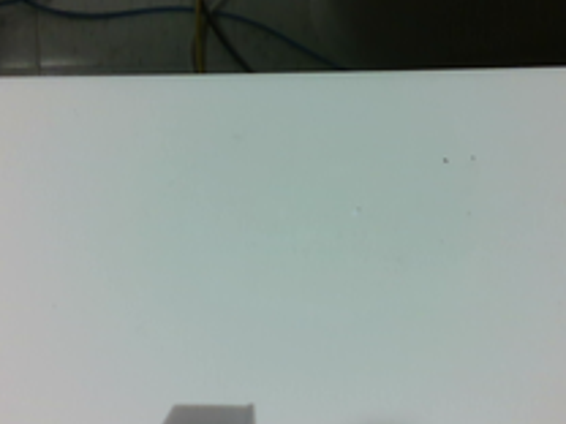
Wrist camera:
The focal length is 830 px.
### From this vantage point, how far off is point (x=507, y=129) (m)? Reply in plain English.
From the lens, point (x=507, y=129) is about 0.312 m away.

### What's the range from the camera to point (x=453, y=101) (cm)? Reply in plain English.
The z-distance from the camera to point (x=453, y=101) is 31.3 cm.

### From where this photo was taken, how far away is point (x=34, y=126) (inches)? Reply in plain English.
Along the camera's viewing axis, point (x=34, y=126) is 12.5 in out.

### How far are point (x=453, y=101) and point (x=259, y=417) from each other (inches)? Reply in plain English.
The distance of point (x=453, y=101) from point (x=259, y=417) is about 5.4 in.

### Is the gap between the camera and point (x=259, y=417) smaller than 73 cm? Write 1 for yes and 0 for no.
1

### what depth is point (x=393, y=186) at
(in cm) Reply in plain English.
The estimated depth of point (x=393, y=186) from the camera is 31.2 cm.

